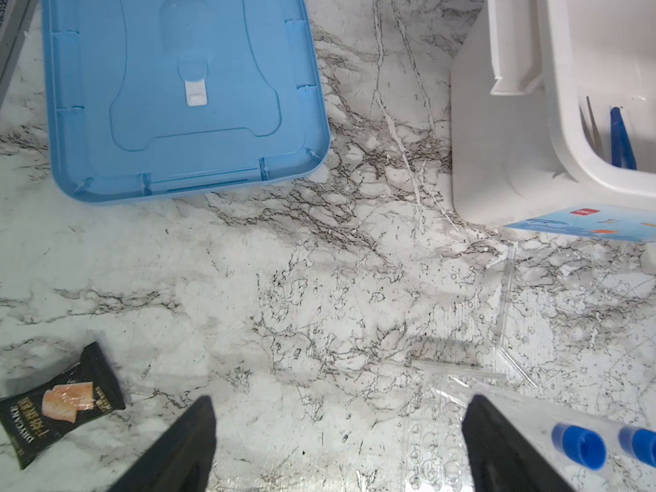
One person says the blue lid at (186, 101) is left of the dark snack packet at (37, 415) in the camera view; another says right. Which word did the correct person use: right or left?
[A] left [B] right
[B] right
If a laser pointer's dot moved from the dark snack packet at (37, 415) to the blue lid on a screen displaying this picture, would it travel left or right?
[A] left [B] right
[B] right
